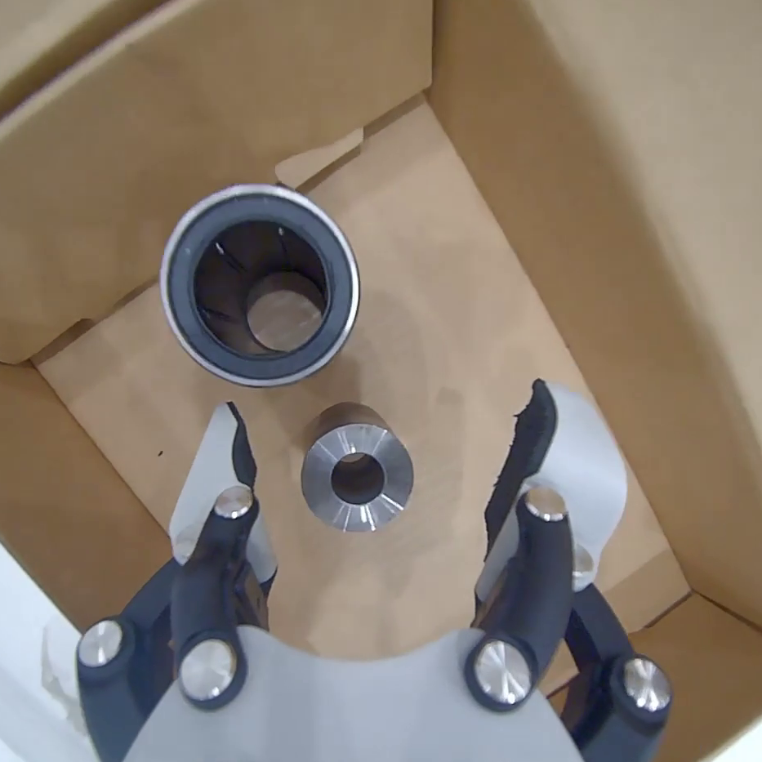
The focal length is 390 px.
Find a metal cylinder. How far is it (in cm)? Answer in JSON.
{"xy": [260, 287], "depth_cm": 16.0}
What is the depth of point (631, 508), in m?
0.186
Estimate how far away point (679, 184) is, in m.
0.097
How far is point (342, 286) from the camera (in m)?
0.100
